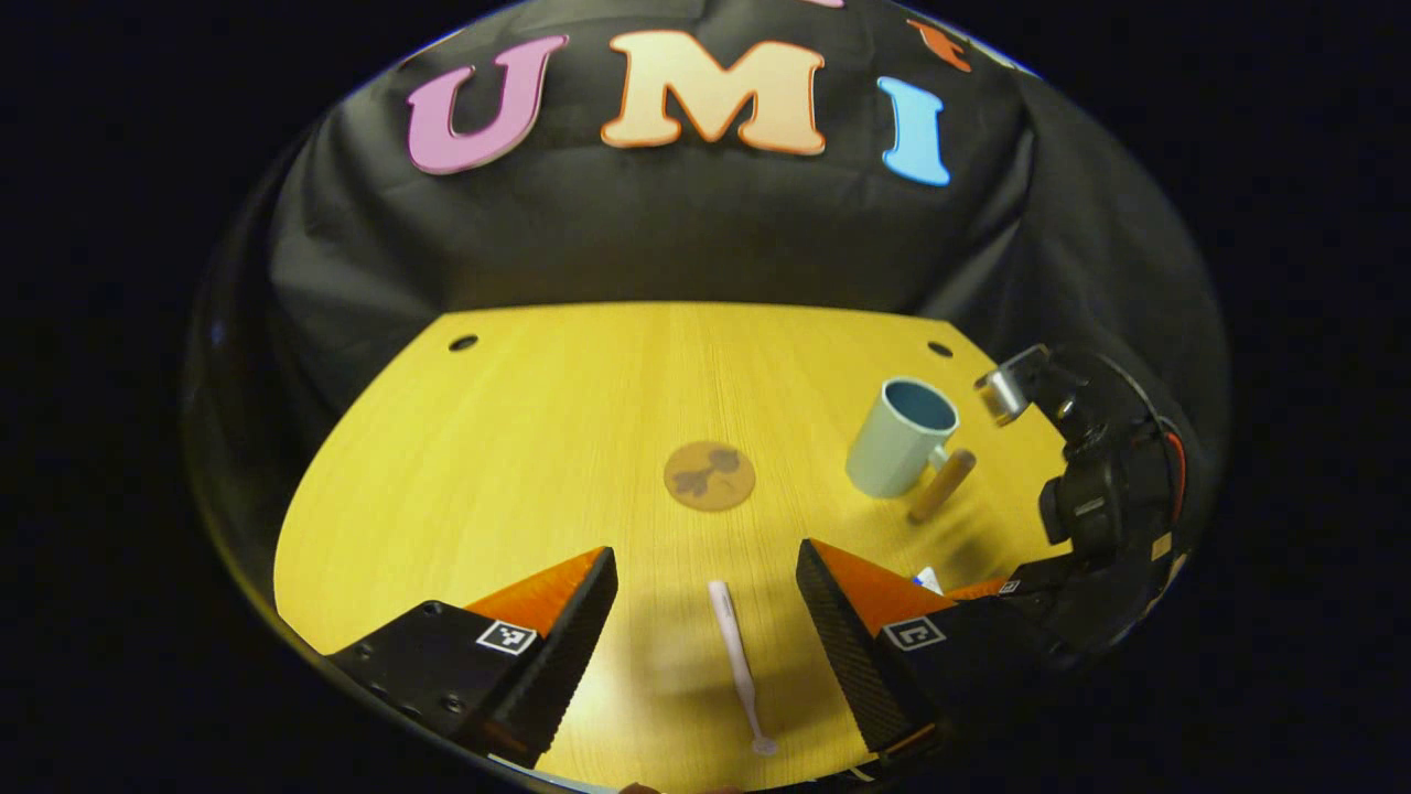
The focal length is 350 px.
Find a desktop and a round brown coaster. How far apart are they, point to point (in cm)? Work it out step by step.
Desktop: at (529, 441), depth ≈ 34.4 cm
Round brown coaster: at (710, 476), depth ≈ 32.1 cm
Gap in the image plane ≈ 19.6 cm
Depth gap = 34.4 − 32.1 = 2.3 cm
Total distance = √(gap in the image plane² + depth gap²) = √(19.6² + 2.3²) = 19.7 cm
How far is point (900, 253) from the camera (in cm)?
55.9
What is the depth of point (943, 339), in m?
0.612
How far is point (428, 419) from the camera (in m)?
0.358
